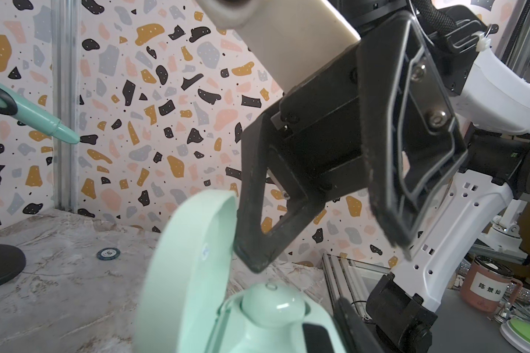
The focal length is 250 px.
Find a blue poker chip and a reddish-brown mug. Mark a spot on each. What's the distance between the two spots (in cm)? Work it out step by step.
Blue poker chip: pixel (110, 252), depth ≈ 52.2 cm
Reddish-brown mug: pixel (488, 277), depth ≈ 61.1 cm
Difference in the image plane ≈ 88.1 cm
Depth difference = 61.1 - 52.2 = 8.9 cm
Distance = sqrt(difference in the image plane^2 + depth difference^2) = sqrt(88.1^2 + 8.9^2) = 88.5 cm
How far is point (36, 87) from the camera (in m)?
0.548
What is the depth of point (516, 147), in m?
0.332
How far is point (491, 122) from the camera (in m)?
0.306
